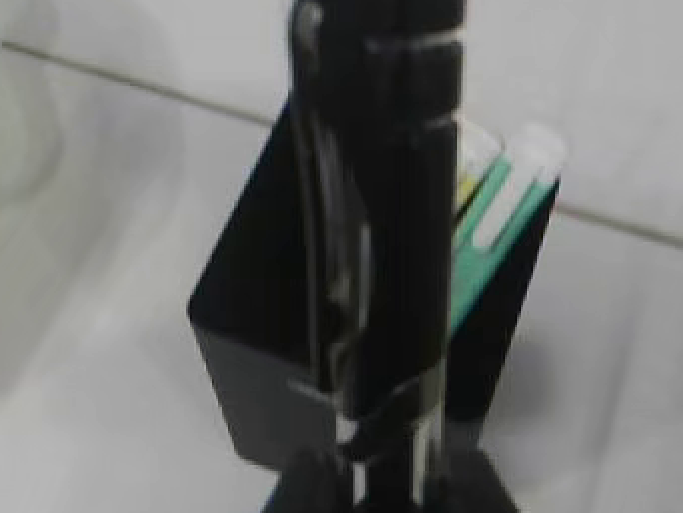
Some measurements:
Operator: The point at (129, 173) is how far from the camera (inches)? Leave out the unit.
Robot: 14.7
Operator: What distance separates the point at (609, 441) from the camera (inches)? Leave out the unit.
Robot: 12.4
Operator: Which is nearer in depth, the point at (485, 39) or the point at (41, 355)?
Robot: point at (41, 355)
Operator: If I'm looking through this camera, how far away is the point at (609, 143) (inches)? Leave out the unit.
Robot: 14.5
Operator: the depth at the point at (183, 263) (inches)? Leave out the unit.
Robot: 13.9
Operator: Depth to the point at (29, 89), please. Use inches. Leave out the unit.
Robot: 15.6
